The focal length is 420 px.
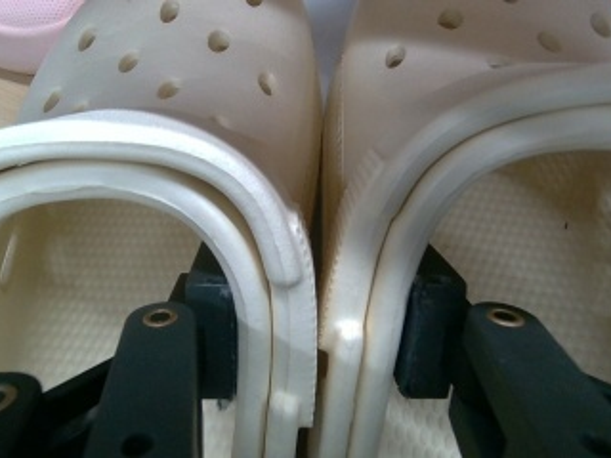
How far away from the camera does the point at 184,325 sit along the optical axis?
67mm

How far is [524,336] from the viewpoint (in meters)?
0.067

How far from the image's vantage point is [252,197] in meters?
0.069

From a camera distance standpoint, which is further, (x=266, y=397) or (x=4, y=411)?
(x=266, y=397)

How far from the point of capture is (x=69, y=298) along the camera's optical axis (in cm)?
14.4

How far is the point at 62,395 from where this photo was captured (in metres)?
0.060

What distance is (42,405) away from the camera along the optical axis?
5.5cm

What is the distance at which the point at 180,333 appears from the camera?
0.065 metres

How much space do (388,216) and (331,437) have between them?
0.046 m

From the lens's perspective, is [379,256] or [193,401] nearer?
[193,401]

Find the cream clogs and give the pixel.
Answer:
(300, 191)

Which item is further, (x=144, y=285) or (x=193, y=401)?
(x=144, y=285)

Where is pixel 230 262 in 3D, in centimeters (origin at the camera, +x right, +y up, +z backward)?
(-1.3, -0.6, -7.2)

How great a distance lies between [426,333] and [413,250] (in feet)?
0.049

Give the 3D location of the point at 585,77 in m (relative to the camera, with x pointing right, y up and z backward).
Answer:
(0.042, 0.023, -0.066)

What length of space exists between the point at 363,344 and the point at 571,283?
87 millimetres

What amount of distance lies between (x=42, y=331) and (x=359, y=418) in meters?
0.117

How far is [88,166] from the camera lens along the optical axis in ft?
0.221
